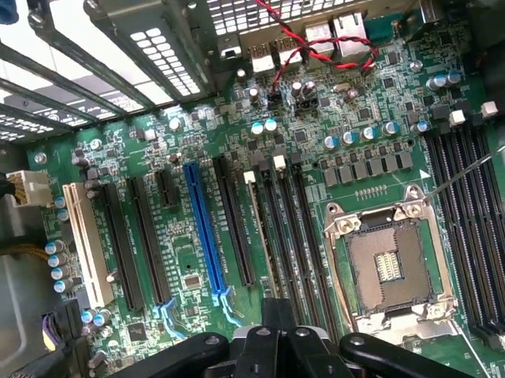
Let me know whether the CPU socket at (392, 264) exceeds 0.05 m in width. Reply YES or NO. YES.
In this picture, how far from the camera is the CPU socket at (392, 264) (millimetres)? Roughly 213 mm.
